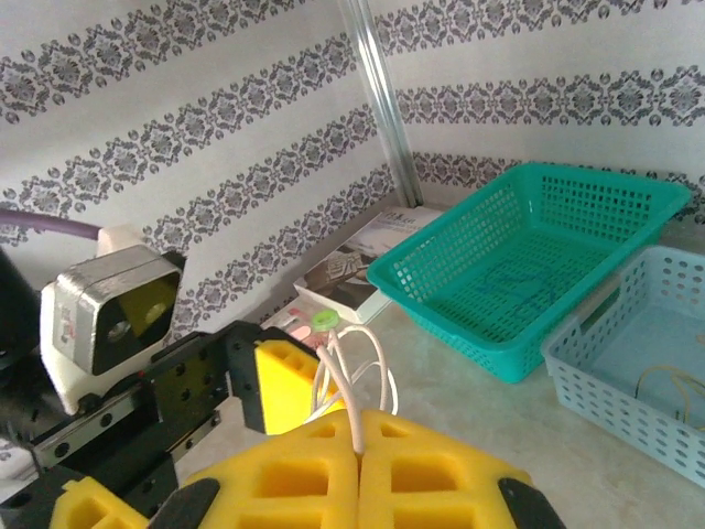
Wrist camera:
The camera is separated from point (508,180) by 69.5 centimeters.
From where the picture was taken, point (483,228) is about 69.0 centimeters away.
Of point (584,295) and point (599,95), the one with the larger depth is point (599,95).
The depth of point (384,441) is 7.5 centimeters.
The estimated depth of point (690,244) from the camera is 58.6 centimeters.
Point (655,436) has a depth from the camera of 36.7 centimeters.
The segment joining point (584,295) and point (655,436) has a length of 14.7 centimeters.
